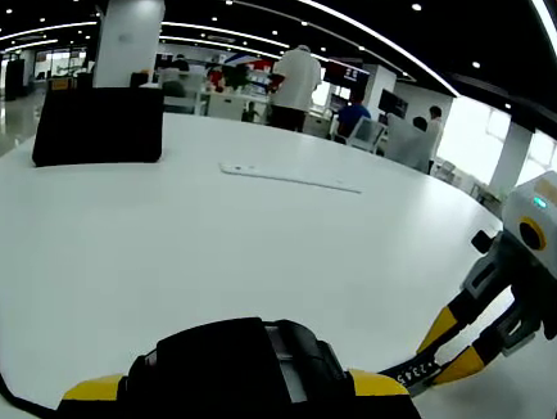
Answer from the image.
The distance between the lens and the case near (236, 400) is 2.4 inches.
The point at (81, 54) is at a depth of 151.4 inches.
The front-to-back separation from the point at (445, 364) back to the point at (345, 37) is 176.5 inches.
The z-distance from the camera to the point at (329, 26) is 174.1 inches.
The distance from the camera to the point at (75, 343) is 4.7 inches.
